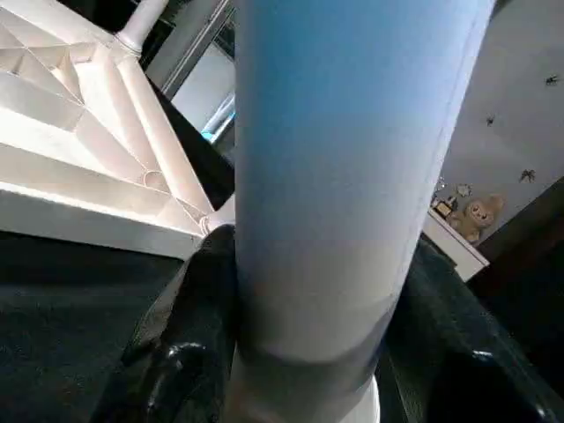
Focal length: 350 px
Q: Tell me the distance between the surface at (x=213, y=270) and the surface at (x=325, y=331).
A: 1.1in
Q: Distance from the surface at (x=377, y=241) to the tube at (x=326, y=175)?
A: 0.7in
Q: Is the surface at (x=293, y=393) at less than 6in from the camera?
A: yes
Q: How far away does the tube at (x=326, y=175) sit from the point where this was shot?
A: 2.4in
Q: please estimate depth for the surface at (x=269, y=371)
A: 3.3in
Q: Tell me how far into the scene the surface at (x=377, y=241) sits, measured from the camera.
A: 2.6in
